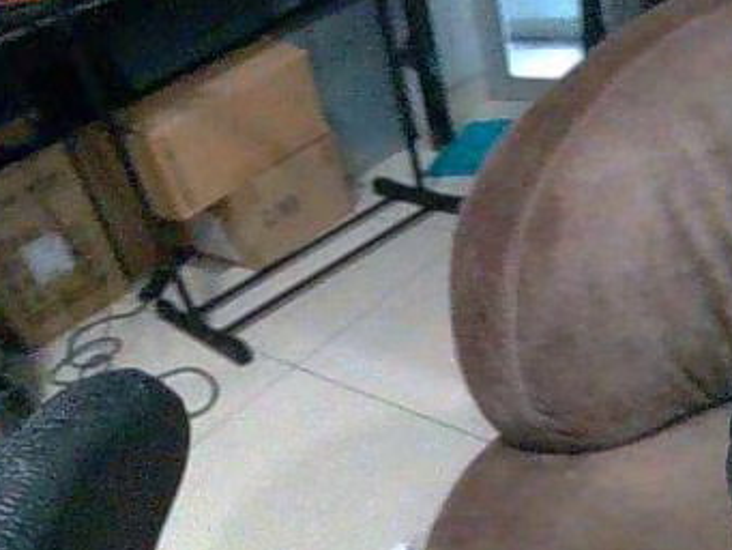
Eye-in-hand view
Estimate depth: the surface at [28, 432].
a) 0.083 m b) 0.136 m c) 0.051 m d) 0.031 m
a
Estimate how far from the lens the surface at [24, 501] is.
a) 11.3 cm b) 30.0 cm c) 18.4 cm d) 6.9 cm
d
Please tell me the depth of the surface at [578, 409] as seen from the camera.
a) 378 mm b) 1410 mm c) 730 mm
c
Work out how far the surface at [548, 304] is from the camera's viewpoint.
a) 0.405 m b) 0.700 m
b
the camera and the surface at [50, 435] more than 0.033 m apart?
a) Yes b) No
a
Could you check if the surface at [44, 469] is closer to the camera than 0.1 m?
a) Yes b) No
a
